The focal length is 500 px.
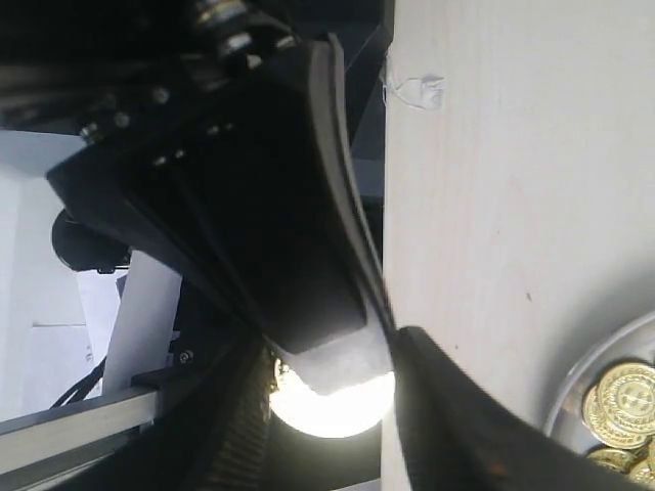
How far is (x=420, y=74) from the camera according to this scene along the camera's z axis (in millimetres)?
325

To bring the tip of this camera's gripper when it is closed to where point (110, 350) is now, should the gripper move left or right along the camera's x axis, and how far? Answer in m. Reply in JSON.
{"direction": "left", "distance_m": 0.110}

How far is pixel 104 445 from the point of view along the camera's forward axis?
0.801 ft

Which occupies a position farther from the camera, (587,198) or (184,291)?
(184,291)

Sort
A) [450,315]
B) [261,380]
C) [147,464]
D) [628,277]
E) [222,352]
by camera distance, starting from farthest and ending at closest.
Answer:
[222,352]
[450,315]
[628,277]
[261,380]
[147,464]

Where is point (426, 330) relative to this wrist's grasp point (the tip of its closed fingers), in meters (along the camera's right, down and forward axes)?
(0.059, 0.030, 0.186)

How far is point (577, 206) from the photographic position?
277 millimetres

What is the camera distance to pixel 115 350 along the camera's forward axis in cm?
25.9

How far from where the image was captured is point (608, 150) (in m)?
0.273

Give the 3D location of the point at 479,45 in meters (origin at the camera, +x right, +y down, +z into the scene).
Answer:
(0.093, -0.110, 0.309)

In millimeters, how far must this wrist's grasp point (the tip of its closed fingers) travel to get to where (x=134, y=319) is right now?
186

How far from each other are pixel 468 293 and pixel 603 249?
74mm

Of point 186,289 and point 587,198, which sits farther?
point 186,289

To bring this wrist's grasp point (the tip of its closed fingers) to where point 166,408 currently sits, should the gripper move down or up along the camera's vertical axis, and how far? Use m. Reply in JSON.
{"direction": "down", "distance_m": 0.066}

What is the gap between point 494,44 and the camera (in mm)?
305

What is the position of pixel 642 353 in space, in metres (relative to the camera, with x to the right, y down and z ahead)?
(0.156, 0.063, 0.251)

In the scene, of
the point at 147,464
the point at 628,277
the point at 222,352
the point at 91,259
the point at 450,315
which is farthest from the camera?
the point at 91,259

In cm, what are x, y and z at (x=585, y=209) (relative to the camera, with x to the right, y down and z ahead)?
(14.1, -0.9, 27.5)

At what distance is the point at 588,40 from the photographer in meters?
0.283

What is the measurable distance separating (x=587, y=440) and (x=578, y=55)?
206mm

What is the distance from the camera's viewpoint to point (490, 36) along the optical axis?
307 mm

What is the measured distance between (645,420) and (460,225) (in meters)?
0.133

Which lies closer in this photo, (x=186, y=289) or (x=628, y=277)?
(x=628, y=277)

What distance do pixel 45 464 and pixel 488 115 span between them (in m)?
0.286

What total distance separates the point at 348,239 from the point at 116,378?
216 millimetres

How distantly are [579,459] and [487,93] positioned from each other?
0.269m

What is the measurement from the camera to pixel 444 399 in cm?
8.4
